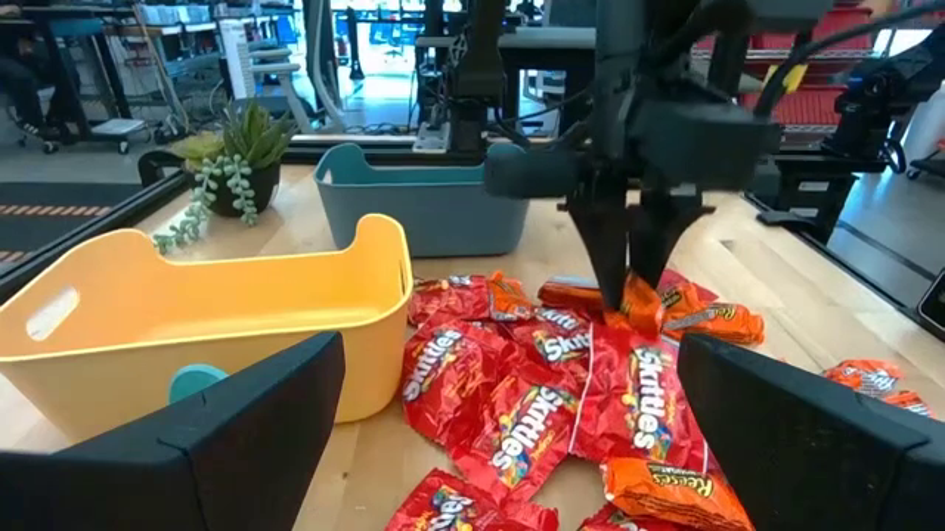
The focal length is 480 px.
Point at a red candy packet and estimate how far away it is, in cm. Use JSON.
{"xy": [507, 462], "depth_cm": 24.7}
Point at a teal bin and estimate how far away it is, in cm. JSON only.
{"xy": [461, 221], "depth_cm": 43.4}
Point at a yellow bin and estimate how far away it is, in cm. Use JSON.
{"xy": [123, 316], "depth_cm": 32.0}
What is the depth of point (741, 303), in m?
0.400
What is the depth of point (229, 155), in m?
0.495
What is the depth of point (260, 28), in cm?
329.8
